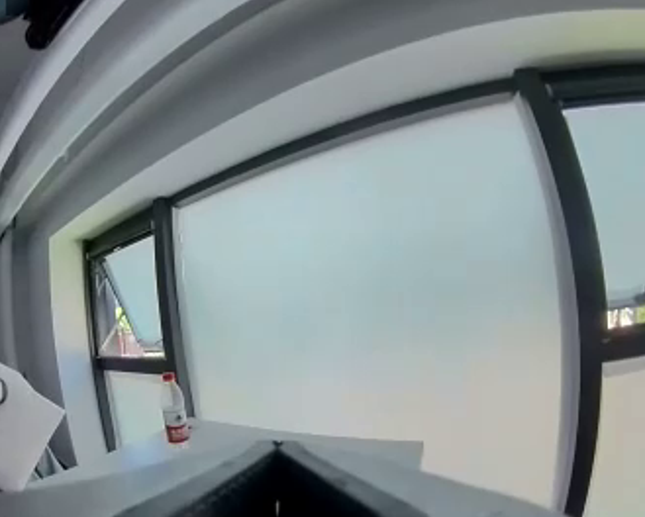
What's the distance from my viewpoint to the spot at [51, 279] (metres)? Answer: 1.43
What's the distance between the spot at [26, 269] and the spot at [95, 204] (metres)? Answer: 1.28
Is the spot at [95, 204] more distant from the camera than 3 metres? Answer: No
What is the direct line distance between the spot at [24, 294] and the spot at [371, 38] (metres)? Answer: 2.72
How far into the scene is the spot at [24, 294], counting from the camera (metres)? Answer: 1.61
Has the spot at [347, 390] got more than 0.8 metres of space between it and the camera? Answer: Yes
Which has the larger distance to the camera, the spot at [371, 38] or the spot at [26, 269]? Answer: spot at [26, 269]
So how far away from us is the spot at [434, 269] in this picture (metres)? Answer: 1.00
